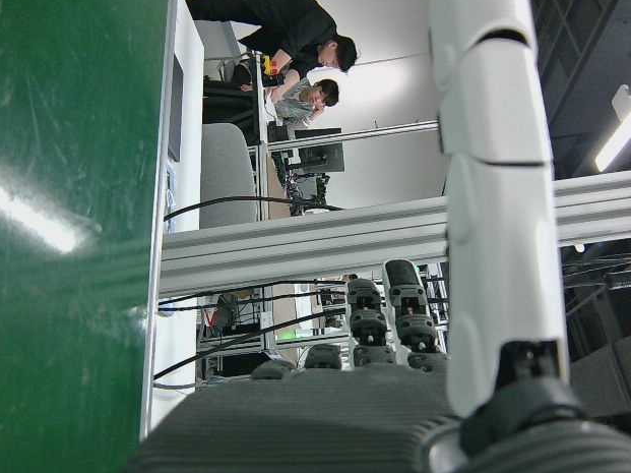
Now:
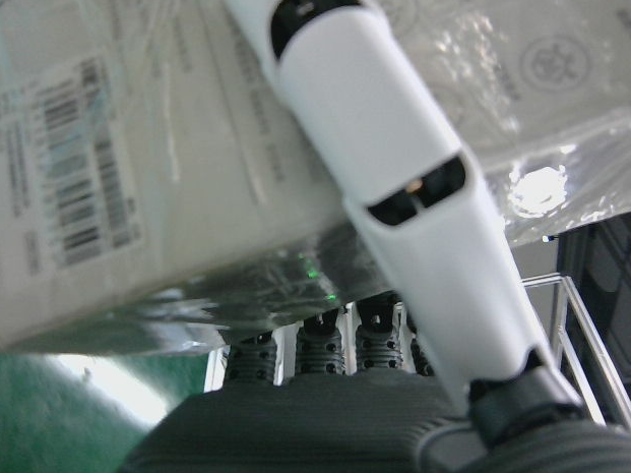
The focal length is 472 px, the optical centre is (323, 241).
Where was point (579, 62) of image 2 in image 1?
out of view
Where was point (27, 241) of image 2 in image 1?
out of view
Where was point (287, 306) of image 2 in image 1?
out of view
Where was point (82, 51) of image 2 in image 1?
out of view
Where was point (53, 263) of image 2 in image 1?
out of view
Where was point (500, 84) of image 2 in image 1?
out of view
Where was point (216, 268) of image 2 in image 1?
out of view
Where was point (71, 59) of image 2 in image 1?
out of view
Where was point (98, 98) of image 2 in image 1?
out of view
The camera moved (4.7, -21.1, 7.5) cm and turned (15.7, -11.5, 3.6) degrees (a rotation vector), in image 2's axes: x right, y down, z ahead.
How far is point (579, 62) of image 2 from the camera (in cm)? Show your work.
Match in image 1: out of view, so can't triangulate
Depth: about 8.3 cm
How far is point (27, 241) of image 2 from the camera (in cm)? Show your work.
Match in image 1: out of view, so can't triangulate
Depth: about 9.4 cm
